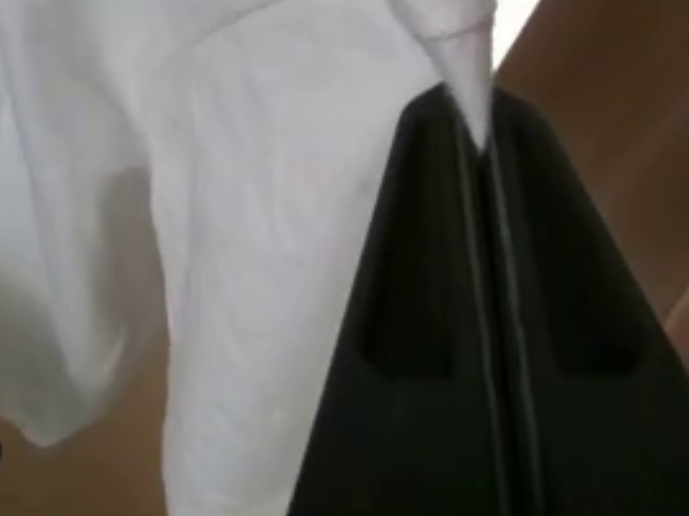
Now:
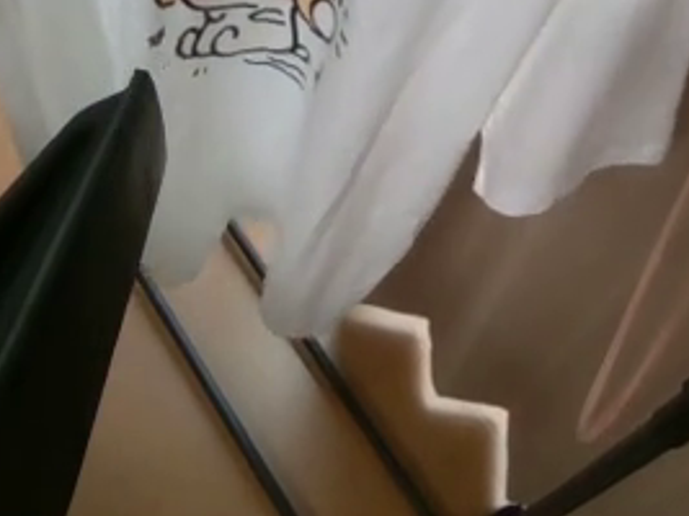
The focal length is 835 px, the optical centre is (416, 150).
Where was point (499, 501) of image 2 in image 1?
hidden
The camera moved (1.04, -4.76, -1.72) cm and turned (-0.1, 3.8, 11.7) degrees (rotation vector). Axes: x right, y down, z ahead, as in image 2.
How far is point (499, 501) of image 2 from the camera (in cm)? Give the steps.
In image 1: hidden, so can't triangulate
Depth ≈ 123.5 cm
